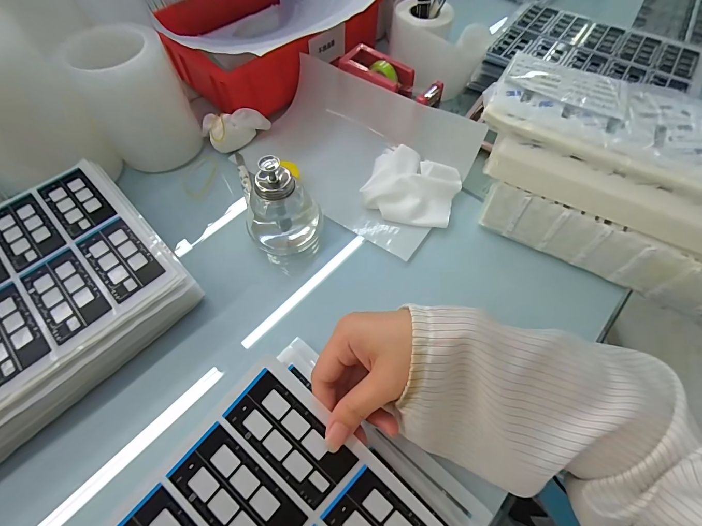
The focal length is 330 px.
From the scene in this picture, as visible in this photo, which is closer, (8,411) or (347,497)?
(347,497)

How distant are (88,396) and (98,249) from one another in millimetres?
133

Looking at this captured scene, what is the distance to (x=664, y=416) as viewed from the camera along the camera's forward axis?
0.764 feet

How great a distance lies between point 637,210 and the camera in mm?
286

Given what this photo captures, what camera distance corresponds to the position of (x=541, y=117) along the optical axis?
10.91 inches

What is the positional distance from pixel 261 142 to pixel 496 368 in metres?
0.395

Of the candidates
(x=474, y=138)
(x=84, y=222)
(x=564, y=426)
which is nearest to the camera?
(x=564, y=426)

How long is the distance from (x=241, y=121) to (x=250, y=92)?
0.046 m

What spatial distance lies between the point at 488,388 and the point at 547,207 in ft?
0.656

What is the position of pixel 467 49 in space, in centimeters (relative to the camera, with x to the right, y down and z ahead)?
(16.3, -30.1, 46.1)

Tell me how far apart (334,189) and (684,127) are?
32.3 cm

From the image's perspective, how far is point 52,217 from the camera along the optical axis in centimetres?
32.4

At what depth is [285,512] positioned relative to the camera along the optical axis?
22.2 cm

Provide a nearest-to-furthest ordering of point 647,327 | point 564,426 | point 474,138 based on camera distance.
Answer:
point 564,426
point 474,138
point 647,327

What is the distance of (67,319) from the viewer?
275 millimetres

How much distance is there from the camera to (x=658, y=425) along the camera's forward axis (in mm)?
229

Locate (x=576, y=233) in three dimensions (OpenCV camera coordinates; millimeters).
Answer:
(221, -29, 321)

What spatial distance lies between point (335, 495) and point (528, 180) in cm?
31.3

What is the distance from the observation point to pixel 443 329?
20.9cm

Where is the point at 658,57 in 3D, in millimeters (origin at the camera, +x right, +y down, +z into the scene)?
(435, -291, 464)

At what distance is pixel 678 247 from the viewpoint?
28.9 centimetres

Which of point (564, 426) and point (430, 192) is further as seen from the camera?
point (430, 192)

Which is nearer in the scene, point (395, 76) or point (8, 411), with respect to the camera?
point (8, 411)
